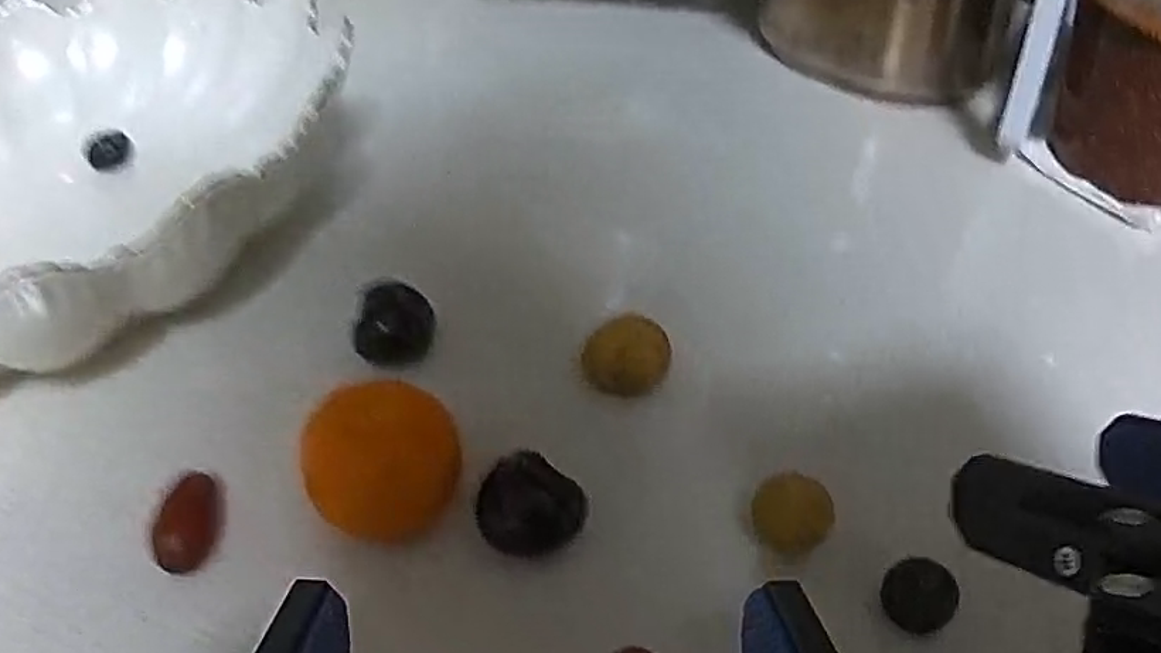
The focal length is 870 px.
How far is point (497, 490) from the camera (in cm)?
22.7
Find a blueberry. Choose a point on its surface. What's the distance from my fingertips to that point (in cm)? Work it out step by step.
Where the fingertips would meet: at (541, 601), depth ≈ 13.1 cm
Blueberry: at (525, 502), depth ≈ 22.4 cm
Ahead = object depth - fingertip depth = 22.4 - 13.1 = 9.3 cm
Right of the fingertips ≈ -0.4 cm
Down from the fingertips ≈ -0.2 cm
Total distance = √(ahead² + right² + down²) = √(9.3² + (-0.4)² + (-0.2)²) = 9.3 cm
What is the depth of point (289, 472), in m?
0.253
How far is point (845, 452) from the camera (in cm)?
26.3
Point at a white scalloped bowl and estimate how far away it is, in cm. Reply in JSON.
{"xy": [218, 87], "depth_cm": 38.0}
